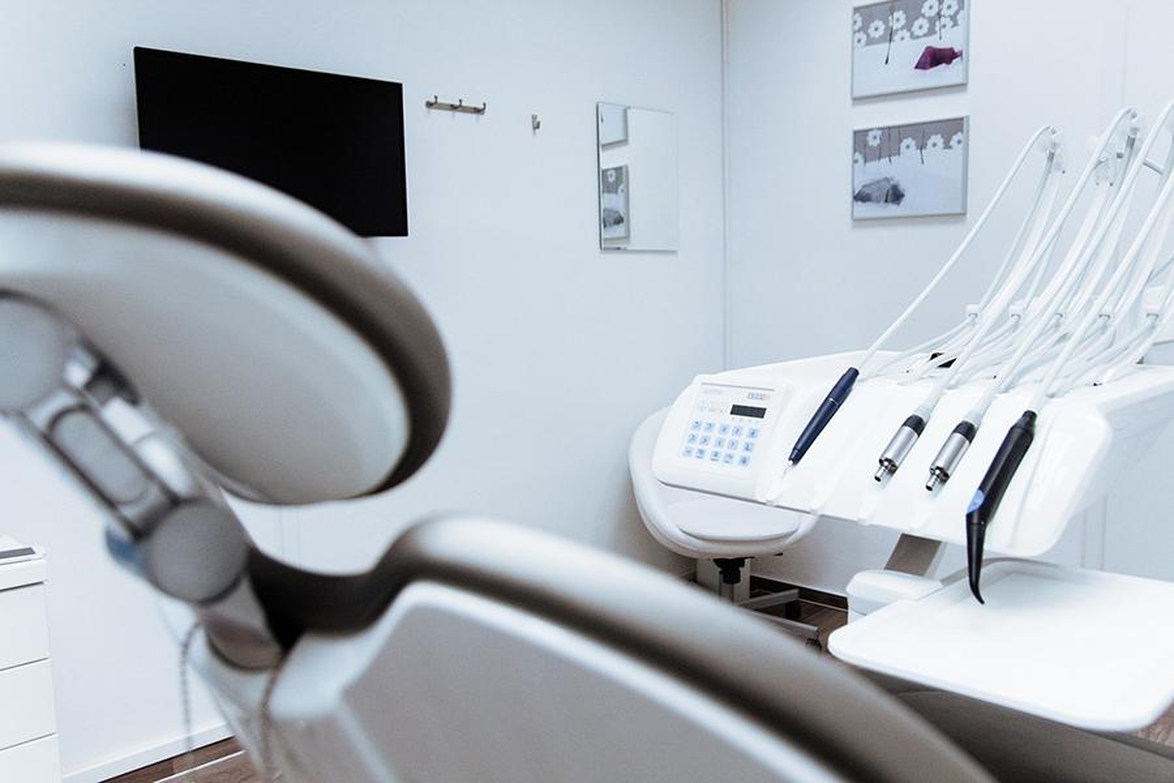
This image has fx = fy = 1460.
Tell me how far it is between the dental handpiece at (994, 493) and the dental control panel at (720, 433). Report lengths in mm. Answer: 404 mm.
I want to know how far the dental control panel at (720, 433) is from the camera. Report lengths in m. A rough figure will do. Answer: 1.96 m.
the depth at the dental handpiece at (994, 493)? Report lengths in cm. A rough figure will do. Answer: 169 cm.
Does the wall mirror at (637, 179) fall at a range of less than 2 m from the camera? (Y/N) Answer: N.
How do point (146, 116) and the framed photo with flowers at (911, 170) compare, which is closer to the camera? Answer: Point (146, 116).
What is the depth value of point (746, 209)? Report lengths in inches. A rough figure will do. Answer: 164 in.
